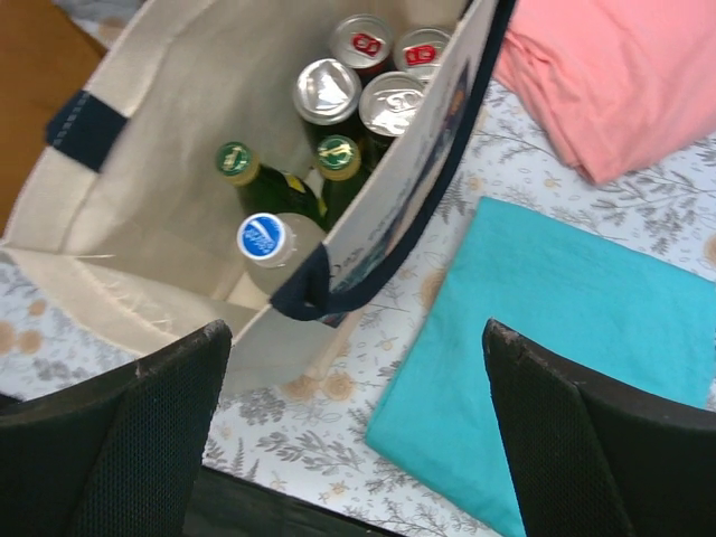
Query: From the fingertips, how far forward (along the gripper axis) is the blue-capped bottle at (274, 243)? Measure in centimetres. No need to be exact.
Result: 10
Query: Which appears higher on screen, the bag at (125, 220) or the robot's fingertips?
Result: the bag at (125, 220)
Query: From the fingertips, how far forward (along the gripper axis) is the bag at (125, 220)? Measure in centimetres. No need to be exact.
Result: 12
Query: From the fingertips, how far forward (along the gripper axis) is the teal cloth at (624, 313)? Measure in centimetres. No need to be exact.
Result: 14
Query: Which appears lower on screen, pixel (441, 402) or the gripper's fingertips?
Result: pixel (441, 402)
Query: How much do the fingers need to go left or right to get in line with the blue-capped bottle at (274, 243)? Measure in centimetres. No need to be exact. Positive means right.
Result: -5
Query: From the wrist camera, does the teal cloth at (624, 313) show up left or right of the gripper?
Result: right
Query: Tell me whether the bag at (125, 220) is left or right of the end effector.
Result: left
